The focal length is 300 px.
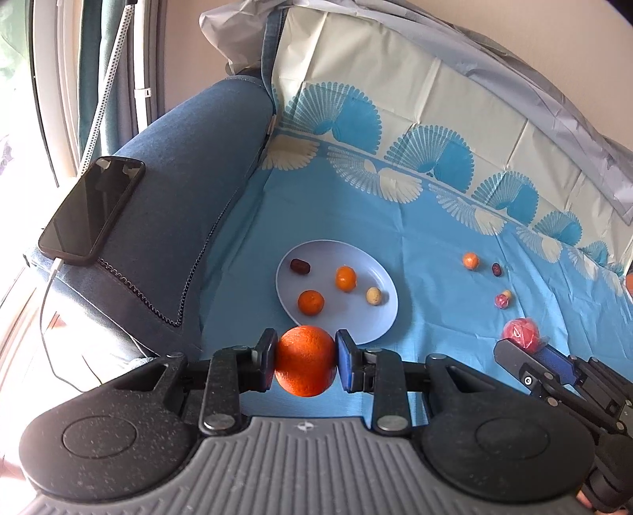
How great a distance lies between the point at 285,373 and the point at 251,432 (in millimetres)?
72

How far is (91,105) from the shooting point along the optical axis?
61.5 centimetres

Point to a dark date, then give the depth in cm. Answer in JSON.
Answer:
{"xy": [300, 266], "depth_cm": 46.7}

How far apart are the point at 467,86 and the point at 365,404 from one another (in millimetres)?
777

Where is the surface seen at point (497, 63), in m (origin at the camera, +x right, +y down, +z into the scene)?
(0.505, -0.535, 0.523)

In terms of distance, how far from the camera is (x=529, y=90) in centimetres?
53.4

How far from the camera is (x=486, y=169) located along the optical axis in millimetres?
721

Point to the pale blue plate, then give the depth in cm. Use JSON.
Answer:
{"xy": [371, 328], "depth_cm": 43.4}

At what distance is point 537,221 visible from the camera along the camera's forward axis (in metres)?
0.781

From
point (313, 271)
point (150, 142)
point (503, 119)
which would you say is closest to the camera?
point (150, 142)

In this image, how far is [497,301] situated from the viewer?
0.533 m

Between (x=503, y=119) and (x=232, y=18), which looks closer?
(x=232, y=18)

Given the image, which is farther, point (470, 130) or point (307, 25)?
point (470, 130)

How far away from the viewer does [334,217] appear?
59.7 centimetres

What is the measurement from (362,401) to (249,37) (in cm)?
83.4

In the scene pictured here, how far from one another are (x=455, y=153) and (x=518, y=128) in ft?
0.757

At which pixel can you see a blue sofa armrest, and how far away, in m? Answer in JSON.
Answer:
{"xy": [189, 198], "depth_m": 0.363}

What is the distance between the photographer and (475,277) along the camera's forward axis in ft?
1.892

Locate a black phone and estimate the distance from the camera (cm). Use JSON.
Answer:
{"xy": [92, 210], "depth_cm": 25.3}

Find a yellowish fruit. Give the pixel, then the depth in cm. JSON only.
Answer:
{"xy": [374, 295], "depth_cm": 46.3}

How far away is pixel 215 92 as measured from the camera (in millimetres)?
549

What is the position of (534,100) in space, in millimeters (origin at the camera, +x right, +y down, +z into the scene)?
(642, -464, 549)
